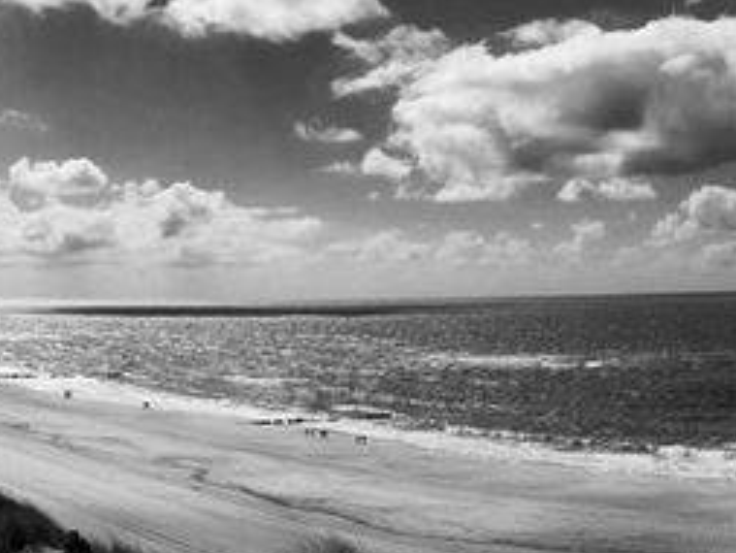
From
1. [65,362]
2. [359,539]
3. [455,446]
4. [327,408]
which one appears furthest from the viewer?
[65,362]

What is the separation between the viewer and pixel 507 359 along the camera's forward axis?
59154 millimetres

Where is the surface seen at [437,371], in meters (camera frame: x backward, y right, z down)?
(-51.08, 2.13, 3.59)

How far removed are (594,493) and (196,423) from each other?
1169cm

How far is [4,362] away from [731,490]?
38.4 metres

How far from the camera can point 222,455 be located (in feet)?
83.0

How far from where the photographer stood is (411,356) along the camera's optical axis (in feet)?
202

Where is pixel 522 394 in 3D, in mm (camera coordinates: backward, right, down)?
(-41000, 4035, 3512)

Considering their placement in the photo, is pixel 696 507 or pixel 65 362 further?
pixel 65 362

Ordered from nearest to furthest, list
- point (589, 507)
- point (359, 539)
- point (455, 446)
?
point (359, 539), point (589, 507), point (455, 446)

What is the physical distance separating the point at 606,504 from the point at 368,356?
41.0 m

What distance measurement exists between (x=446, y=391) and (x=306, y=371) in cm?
1078

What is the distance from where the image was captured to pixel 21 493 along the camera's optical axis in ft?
59.3

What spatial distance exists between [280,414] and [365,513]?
48.2 ft

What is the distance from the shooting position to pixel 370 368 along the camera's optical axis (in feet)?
174

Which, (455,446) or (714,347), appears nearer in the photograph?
(455,446)

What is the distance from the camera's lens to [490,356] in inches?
2418

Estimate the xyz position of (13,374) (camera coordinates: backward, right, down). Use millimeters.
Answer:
(-47197, -13479, 3852)

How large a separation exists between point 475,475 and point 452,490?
177 centimetres

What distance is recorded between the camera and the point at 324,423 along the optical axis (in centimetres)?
3180

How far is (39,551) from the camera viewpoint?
342 inches

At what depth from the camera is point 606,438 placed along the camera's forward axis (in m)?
30.3

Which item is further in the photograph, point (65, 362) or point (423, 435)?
point (65, 362)
